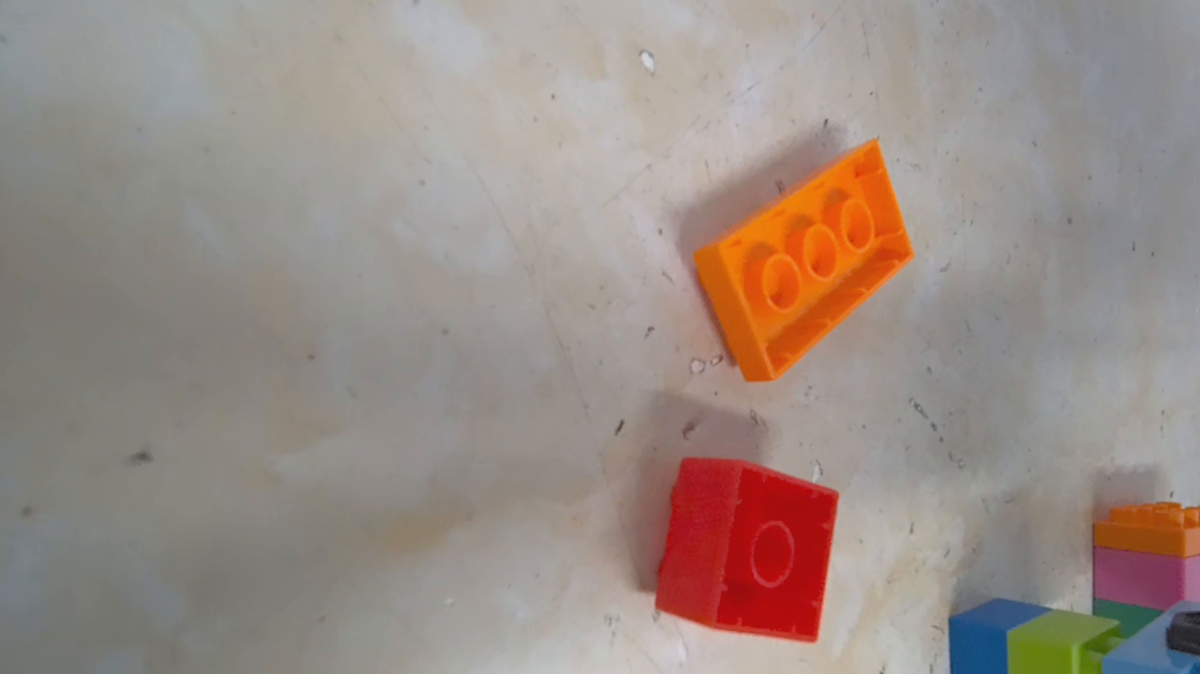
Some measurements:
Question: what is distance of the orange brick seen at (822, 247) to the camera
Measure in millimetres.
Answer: 177 mm

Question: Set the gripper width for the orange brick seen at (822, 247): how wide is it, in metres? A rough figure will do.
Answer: 0.03 m

